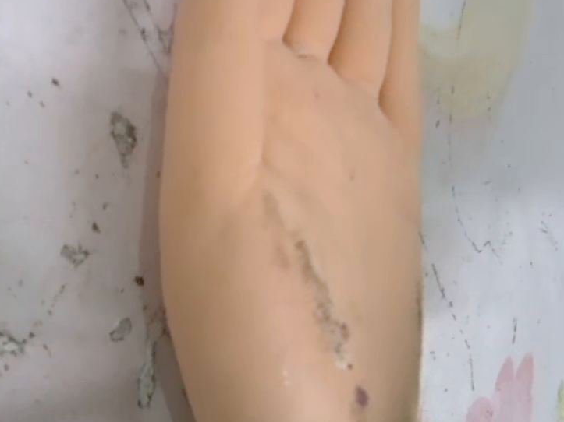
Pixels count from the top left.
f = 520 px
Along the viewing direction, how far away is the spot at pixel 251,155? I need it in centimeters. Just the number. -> 10.5
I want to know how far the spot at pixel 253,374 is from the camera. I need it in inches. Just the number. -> 3.9
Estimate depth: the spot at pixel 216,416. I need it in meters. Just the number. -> 0.100
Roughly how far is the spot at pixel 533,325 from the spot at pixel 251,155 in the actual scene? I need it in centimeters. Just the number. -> 29.2
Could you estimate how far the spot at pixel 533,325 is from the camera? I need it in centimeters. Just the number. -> 34.8
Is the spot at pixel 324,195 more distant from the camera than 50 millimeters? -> Yes
